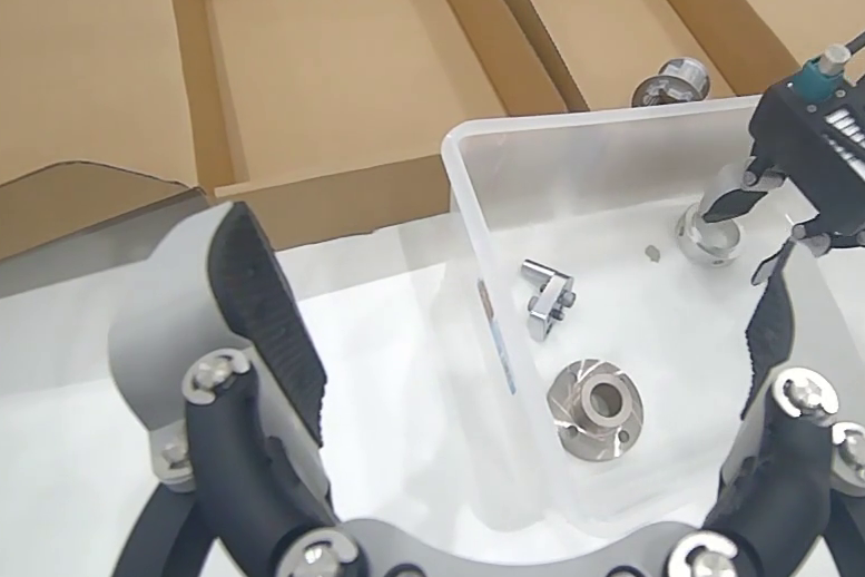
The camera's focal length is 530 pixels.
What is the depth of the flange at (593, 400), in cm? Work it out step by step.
Physical size ≈ 5.7 cm
Edges: (581, 361), (613, 459)
Size in pixels = √((613 − 581)² + (459 − 361)²) = 103 px
Distance = focal length × physical size / size in pixels = 530 × 5.7 / 103 = 29.3 cm
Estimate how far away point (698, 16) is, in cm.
52.1
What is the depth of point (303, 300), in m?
0.319
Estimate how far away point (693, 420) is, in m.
0.322
